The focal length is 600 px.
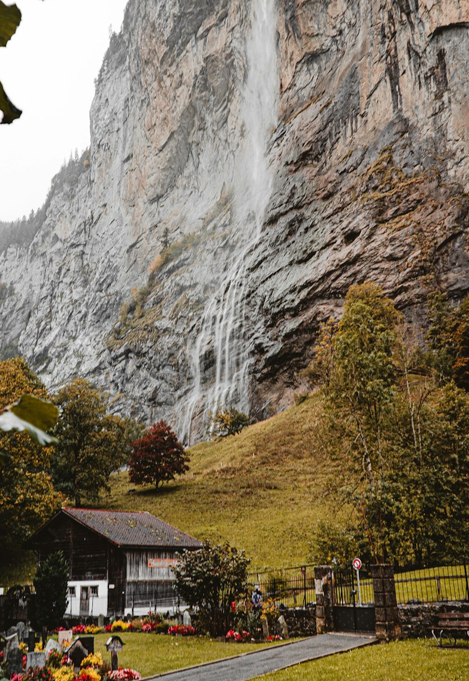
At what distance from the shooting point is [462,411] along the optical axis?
28577 mm

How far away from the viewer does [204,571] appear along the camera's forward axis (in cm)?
2127

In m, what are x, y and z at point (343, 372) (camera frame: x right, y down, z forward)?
(5.17, 1.47, 29.27)

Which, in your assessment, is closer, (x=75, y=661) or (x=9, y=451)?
(x=75, y=661)

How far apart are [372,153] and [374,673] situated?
2258 inches

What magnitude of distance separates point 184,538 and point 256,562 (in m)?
3.98

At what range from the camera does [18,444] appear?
3424 cm

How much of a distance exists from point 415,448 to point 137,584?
14.2 m

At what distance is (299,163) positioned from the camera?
70.9 meters

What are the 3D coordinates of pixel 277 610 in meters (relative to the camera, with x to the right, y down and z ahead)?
(1.41, 8.92, 20.83)

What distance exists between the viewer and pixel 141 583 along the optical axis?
1134 inches

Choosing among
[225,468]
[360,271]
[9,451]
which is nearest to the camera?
[9,451]

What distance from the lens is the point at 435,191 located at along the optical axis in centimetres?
5580

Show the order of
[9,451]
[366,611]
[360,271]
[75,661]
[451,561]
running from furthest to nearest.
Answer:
[360,271]
[9,451]
[451,561]
[366,611]
[75,661]

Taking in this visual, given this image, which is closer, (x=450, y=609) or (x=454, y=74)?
(x=450, y=609)

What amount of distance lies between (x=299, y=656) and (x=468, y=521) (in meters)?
12.9

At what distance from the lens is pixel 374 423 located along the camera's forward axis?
28.6 metres

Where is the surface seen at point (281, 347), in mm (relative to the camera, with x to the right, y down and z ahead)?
(4861, 604, 62942)

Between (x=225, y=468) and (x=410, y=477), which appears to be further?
(x=225, y=468)

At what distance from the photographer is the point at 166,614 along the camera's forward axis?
2551 centimetres

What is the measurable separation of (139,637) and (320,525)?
943 cm

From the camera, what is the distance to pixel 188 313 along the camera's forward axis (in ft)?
258

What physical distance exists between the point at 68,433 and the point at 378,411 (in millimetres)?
29103
